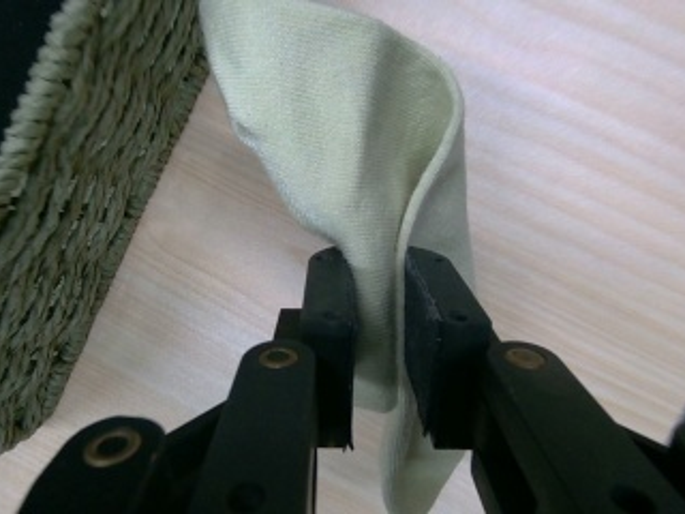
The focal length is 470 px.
The point at column 31, row 264 and the pale green sock seen at column 354, row 138: which of them is farther from the lens?
=> The point at column 31, row 264.
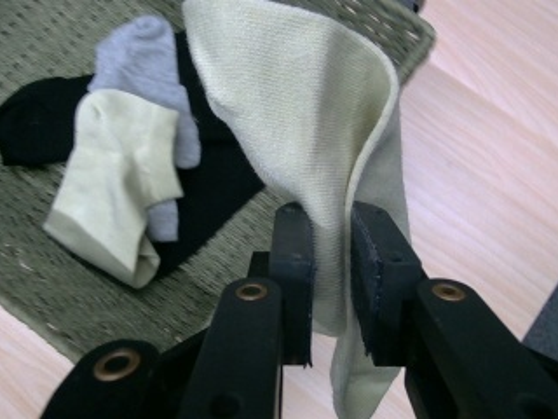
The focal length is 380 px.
The point at column 318, row 224 and the point at column 197, row 112: which of them is farther from the lens?
=> The point at column 197, row 112.
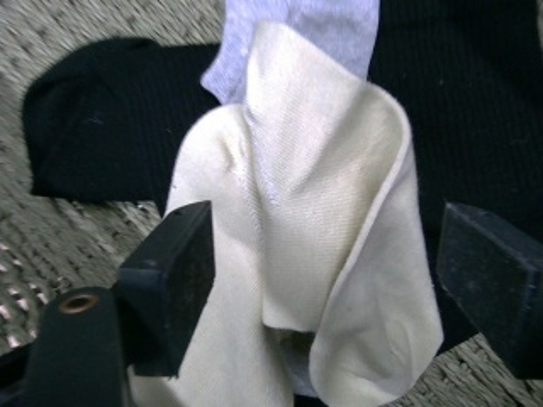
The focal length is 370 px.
The point at column 426, row 141 and the cream cloth seen at column 309, row 211: which of them is farther from the lens?
=> The point at column 426, row 141.
